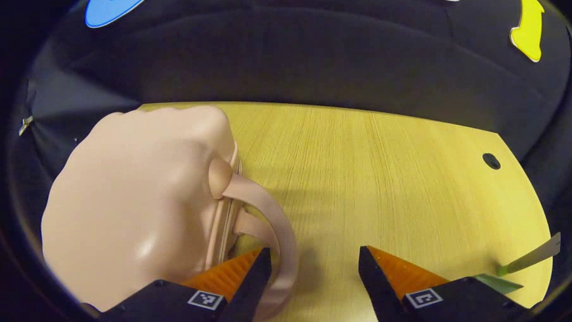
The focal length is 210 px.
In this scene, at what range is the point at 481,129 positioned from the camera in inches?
13.91

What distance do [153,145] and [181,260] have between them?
0.353 ft

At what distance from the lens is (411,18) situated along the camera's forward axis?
0.622 ft

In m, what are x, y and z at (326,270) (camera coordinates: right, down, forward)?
(0.043, 0.146, 0.201)

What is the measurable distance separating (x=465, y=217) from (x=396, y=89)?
0.984 feet

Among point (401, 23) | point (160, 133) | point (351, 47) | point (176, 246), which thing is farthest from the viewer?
point (351, 47)

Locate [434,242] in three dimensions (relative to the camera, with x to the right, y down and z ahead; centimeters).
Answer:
(20.0, 13.2, 20.3)

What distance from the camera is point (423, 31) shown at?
0.20 m

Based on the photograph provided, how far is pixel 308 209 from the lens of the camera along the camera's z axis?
0.861 feet

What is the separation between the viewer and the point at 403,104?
1.198ft

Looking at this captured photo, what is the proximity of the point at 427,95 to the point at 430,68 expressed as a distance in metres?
0.08

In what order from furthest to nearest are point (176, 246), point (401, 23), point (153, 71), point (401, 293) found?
point (153, 71) → point (401, 23) → point (176, 246) → point (401, 293)

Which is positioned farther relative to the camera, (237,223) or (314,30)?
(314,30)

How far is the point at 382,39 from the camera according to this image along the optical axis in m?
0.24

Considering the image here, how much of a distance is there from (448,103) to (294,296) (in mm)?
487

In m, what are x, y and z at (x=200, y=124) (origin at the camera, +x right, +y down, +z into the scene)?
(-0.077, -0.035, 0.166)

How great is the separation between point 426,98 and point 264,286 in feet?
1.47

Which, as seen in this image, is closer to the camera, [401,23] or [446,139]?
[401,23]

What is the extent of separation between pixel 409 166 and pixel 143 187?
1.207 feet

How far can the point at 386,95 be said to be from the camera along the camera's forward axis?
1.163 feet

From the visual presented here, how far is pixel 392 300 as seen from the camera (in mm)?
68

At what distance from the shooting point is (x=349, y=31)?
0.825ft

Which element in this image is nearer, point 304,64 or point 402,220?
point 402,220
